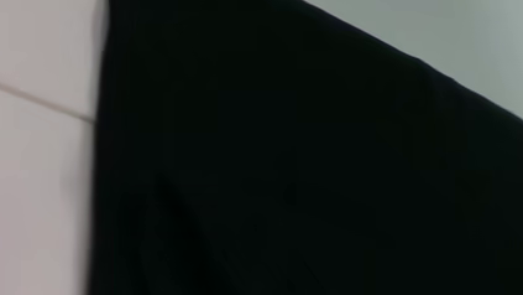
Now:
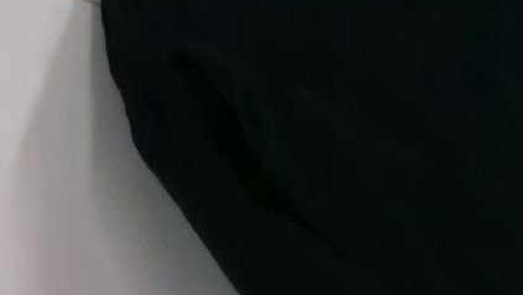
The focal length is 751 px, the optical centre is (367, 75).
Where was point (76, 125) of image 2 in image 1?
[78, 233]
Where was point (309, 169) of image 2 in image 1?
[279, 275]
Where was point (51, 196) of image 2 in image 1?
out of view
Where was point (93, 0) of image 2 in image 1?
[92, 119]
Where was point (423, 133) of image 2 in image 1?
[377, 243]
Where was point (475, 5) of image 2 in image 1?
[420, 126]
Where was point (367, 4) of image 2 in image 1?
[327, 124]
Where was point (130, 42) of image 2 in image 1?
[124, 157]
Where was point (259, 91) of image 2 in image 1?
[235, 203]
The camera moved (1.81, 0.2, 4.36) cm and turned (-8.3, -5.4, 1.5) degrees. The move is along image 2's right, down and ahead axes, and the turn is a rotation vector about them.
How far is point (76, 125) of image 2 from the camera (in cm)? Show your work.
Match in image 1: (78, 233)
Lens distortion: small
Corrected for the turn = (78, 233) rotated by (8.3, 5.4, -1.5) degrees = (164, 125)
Parallax in x = 164 - 76 = 88 px
Pixels from centre = 164 - 367 = -203 px
Depth = (focal length * move right - pixels from centre * move ahead) / parallax = (751 * 1.81 - (-203) * 4.36) / 88 = (1359.31 - (-885.08)) / 88 = 2244.39 / 88 = 25.5 cm
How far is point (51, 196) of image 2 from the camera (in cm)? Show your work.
Match in image 1: out of view, so can't triangulate
Depth by eye: about 23.2 cm
